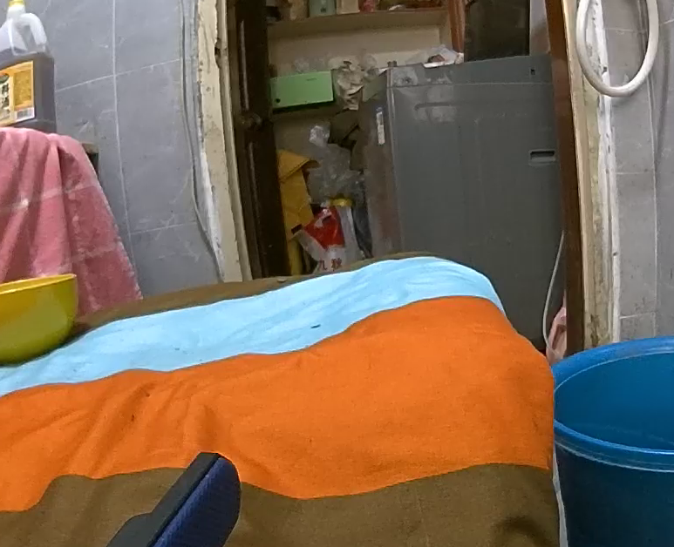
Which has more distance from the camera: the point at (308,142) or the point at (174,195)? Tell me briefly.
It would be the point at (308,142).
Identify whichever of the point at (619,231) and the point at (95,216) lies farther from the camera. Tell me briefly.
It's the point at (619,231).
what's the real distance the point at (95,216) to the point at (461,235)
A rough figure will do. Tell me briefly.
Approximately 89 centimeters.
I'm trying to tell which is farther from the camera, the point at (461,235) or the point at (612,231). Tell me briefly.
Farther: the point at (461,235)
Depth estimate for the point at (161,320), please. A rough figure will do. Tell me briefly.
It's roughly 50 centimeters from the lens.
